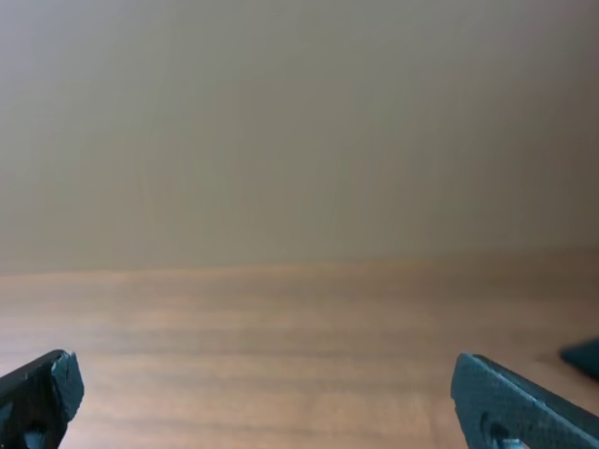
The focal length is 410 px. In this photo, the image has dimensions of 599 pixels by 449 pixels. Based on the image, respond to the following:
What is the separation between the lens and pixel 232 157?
1.930ft

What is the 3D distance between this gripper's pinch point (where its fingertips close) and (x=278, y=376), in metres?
0.333

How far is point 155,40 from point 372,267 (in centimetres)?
44.1

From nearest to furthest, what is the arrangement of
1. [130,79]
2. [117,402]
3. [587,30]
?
[117,402], [587,30], [130,79]

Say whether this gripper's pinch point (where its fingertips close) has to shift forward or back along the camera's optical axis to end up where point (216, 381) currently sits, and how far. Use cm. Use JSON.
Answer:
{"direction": "forward", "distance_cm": 31.1}

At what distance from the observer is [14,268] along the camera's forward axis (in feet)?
2.313

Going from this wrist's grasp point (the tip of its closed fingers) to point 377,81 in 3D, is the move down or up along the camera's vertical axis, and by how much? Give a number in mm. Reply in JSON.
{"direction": "up", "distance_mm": 219}

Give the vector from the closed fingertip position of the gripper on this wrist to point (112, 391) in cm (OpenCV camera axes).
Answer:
(-18.5, 13.8, 30.8)

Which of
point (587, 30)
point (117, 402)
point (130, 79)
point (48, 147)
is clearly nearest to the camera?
point (117, 402)

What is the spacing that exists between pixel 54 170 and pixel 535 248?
743 millimetres

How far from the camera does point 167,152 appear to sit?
0.594m

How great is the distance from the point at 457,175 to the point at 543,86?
0.142m

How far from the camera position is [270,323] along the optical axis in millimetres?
493

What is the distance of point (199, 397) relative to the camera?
386 mm

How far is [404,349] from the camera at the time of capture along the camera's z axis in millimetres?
428

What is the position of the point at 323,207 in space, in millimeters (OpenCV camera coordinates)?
(35, -25, 607)

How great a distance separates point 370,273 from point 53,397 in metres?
0.530

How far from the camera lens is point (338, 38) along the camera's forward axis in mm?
514

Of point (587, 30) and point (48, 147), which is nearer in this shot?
point (587, 30)

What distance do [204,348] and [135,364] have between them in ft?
0.254

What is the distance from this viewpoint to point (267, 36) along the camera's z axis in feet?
1.706

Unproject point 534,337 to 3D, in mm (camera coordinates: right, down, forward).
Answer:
(238, 115, 430)

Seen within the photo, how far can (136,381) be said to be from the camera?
0.414 meters

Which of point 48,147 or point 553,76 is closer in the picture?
point 553,76

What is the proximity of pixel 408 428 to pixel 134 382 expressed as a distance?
0.896 ft

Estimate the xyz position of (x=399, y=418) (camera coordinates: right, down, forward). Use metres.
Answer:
(0.084, 0.163, 0.347)
